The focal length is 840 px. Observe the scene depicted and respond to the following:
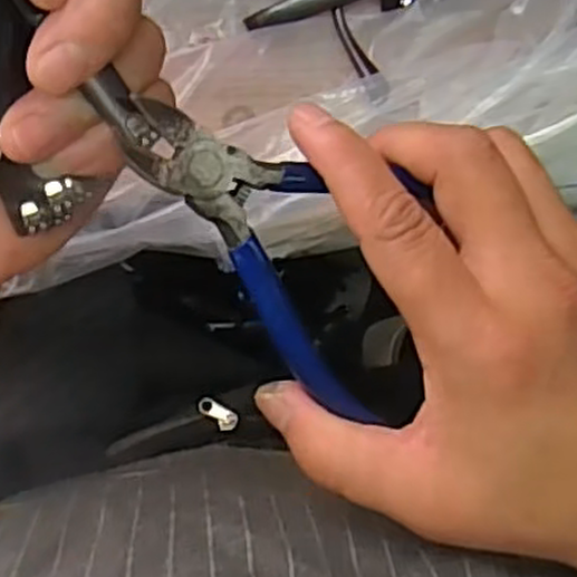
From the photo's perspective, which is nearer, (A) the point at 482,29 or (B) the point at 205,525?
(B) the point at 205,525

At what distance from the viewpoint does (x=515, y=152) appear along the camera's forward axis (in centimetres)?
24.2

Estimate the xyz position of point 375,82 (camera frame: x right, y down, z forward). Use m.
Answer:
(0.037, -0.087, 0.345)

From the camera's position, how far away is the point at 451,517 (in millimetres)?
226

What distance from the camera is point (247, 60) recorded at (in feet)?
1.123

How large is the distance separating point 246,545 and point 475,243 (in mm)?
98

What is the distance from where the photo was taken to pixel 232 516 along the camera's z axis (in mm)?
246

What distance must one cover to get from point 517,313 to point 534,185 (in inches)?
1.71

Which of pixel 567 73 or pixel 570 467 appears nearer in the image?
pixel 570 467

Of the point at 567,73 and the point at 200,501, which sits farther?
the point at 567,73

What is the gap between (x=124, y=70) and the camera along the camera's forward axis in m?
0.208

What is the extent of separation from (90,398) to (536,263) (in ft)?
1.026

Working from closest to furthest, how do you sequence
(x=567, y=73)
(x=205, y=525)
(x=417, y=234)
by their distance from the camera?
(x=417, y=234), (x=205, y=525), (x=567, y=73)

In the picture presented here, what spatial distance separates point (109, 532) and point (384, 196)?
11.5 centimetres

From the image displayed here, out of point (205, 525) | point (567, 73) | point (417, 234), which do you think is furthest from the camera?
point (567, 73)

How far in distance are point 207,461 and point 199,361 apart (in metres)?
0.239

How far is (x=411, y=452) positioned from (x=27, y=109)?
13.0 centimetres

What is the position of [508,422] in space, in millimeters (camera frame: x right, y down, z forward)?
(53, 31, 214)

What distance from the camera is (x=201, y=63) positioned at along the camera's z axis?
0.332 metres

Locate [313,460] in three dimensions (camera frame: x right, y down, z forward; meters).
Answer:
(0.006, 0.044, 0.234)

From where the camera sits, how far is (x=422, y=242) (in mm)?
214

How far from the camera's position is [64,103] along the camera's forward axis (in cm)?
20.4

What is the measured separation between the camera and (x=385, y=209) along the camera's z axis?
0.215m
